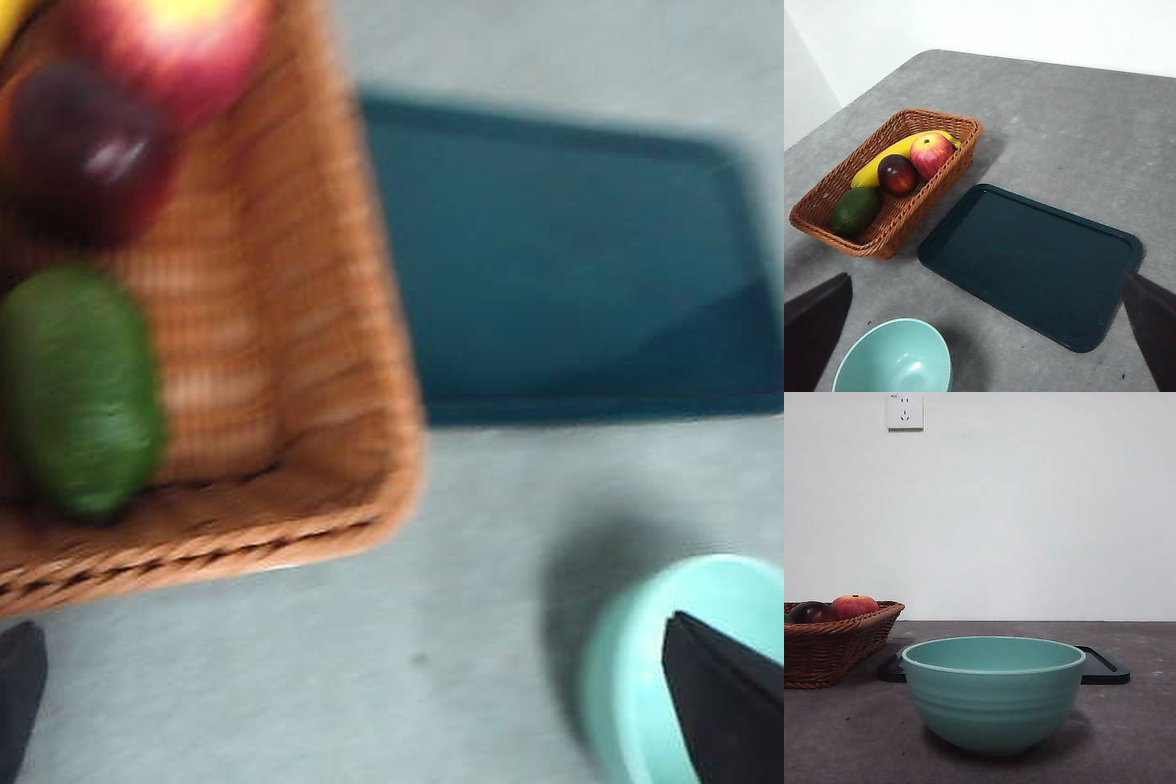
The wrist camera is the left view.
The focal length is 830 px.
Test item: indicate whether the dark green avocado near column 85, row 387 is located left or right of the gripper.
left
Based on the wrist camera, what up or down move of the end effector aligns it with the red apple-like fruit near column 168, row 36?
up: 9.9 cm
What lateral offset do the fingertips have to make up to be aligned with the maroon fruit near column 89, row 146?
left: 8.7 cm
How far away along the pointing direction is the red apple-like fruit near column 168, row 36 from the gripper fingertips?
20.9 cm
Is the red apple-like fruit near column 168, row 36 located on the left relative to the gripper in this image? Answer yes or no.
yes
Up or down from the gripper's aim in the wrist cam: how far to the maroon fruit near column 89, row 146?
up: 6.5 cm
